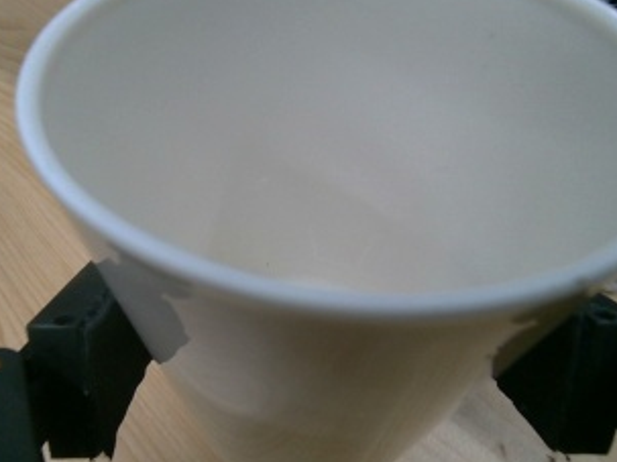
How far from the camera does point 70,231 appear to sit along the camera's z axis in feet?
0.660

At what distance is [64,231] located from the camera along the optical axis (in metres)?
0.201

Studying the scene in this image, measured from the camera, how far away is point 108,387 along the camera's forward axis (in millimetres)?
69

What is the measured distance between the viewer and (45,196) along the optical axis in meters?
0.213

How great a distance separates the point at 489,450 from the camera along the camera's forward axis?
0.160 m

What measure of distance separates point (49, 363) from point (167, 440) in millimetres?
102

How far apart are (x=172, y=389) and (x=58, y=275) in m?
0.076

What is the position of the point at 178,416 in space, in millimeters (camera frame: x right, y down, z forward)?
(-47, 67, 155)

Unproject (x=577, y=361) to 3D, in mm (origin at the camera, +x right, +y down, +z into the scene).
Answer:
(41, 20, 71)

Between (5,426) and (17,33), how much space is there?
1.183ft

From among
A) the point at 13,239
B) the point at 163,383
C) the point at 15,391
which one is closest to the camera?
the point at 15,391

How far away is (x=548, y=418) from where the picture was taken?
0.076m

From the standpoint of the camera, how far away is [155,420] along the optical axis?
0.504 feet

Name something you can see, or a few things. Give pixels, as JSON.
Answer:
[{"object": "cup", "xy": [369, 190]}]

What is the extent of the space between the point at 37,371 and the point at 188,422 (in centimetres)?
10.2

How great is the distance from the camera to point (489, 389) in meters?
0.174

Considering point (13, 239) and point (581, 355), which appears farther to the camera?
point (13, 239)

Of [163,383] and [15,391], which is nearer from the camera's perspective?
[15,391]
